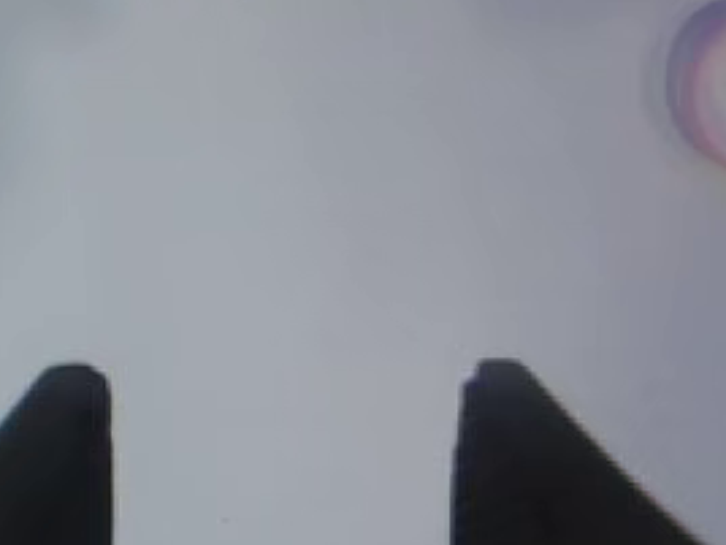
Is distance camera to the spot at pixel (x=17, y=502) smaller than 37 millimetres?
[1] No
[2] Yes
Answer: [1]
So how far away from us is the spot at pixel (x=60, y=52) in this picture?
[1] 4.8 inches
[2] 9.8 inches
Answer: [2]
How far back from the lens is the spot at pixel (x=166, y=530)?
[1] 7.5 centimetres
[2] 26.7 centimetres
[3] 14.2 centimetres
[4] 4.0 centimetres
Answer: [2]
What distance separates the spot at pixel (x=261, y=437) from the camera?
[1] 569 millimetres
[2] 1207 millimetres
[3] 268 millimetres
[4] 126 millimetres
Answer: [3]
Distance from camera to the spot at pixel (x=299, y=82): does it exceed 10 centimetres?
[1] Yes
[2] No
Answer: [1]
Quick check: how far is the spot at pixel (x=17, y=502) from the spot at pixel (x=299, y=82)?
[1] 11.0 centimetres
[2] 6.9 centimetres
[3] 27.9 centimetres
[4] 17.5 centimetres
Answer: [4]
